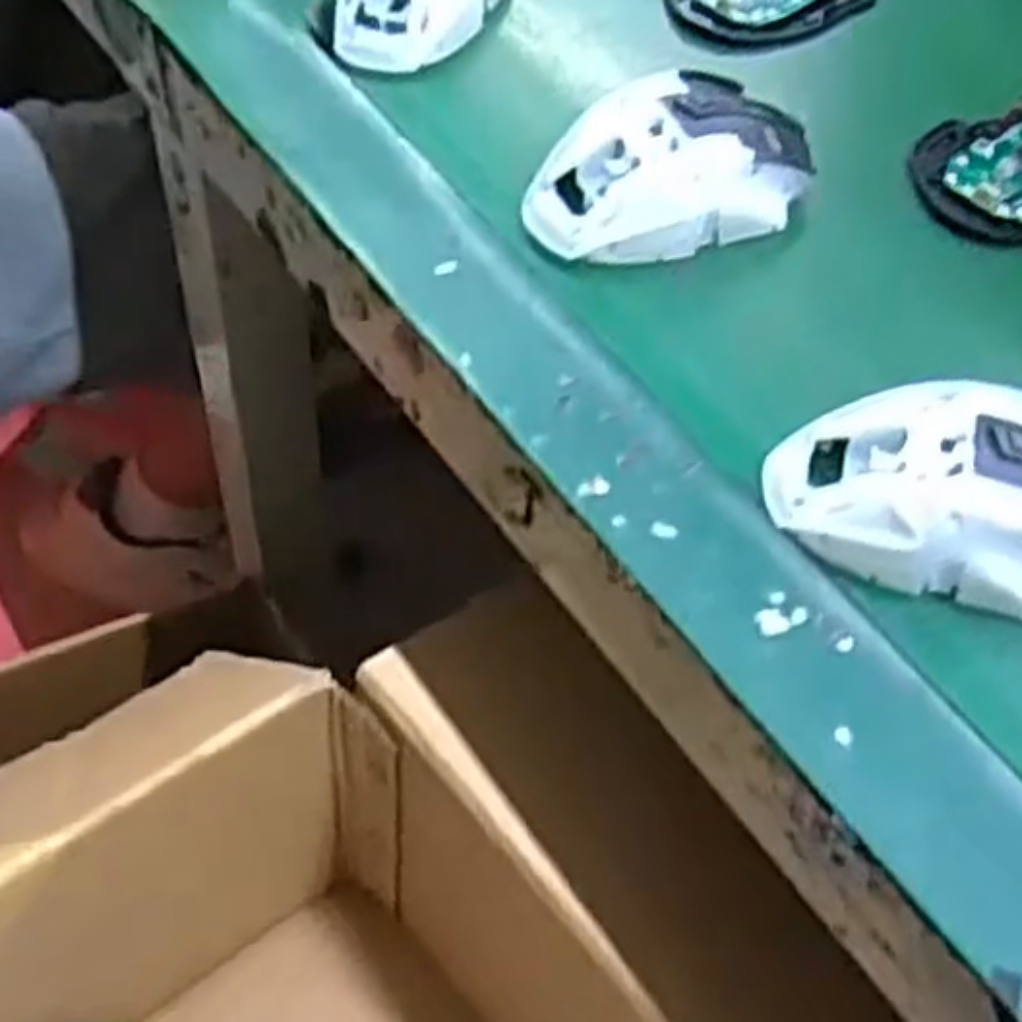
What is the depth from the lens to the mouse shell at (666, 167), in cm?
47.9
